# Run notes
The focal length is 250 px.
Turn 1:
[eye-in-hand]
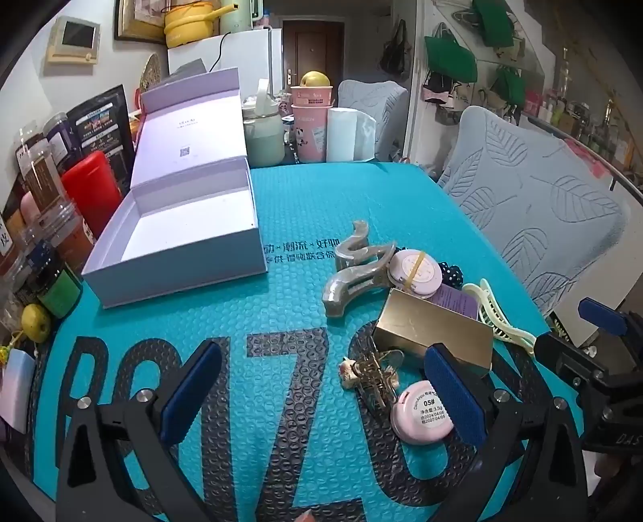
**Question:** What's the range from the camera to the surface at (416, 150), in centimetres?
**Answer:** roughly 183.8 centimetres

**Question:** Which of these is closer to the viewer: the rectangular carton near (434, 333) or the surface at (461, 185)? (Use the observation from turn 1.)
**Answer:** the rectangular carton near (434, 333)

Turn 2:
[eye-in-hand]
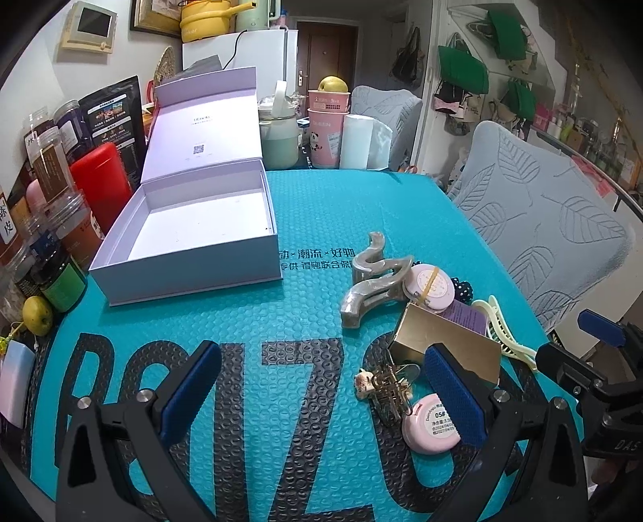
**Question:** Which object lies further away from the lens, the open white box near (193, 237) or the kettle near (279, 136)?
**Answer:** the kettle

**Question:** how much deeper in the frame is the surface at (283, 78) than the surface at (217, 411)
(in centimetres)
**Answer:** roughly 65.7 centimetres

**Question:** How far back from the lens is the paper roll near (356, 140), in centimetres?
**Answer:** roughly 44.7 centimetres

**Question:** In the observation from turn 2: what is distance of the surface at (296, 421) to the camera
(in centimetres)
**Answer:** roughly 16.0 centimetres

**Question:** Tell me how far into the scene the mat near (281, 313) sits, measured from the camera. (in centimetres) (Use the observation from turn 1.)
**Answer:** roughly 22.5 centimetres

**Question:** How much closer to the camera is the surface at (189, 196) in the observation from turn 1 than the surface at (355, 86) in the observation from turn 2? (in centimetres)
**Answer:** 254.9 centimetres

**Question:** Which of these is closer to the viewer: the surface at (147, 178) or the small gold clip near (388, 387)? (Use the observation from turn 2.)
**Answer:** the small gold clip near (388, 387)

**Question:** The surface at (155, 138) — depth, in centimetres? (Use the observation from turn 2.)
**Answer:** roughly 34.5 centimetres

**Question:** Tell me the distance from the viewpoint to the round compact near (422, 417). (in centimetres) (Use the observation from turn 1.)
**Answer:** roughly 13.6 centimetres

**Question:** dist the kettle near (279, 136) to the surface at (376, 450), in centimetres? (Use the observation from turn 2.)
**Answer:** roughly 50.2 centimetres

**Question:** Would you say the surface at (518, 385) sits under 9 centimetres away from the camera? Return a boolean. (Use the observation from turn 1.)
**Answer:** false

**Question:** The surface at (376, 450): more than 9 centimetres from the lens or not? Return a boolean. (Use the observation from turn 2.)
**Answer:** true

